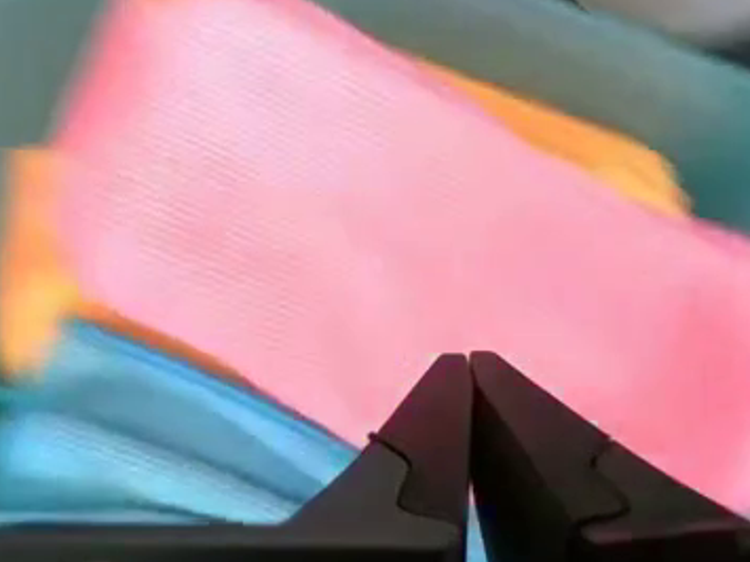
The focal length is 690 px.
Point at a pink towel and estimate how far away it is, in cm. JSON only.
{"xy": [317, 220], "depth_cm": 15.9}
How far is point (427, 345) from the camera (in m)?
0.160
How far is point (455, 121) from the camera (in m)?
0.159
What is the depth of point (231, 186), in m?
0.158
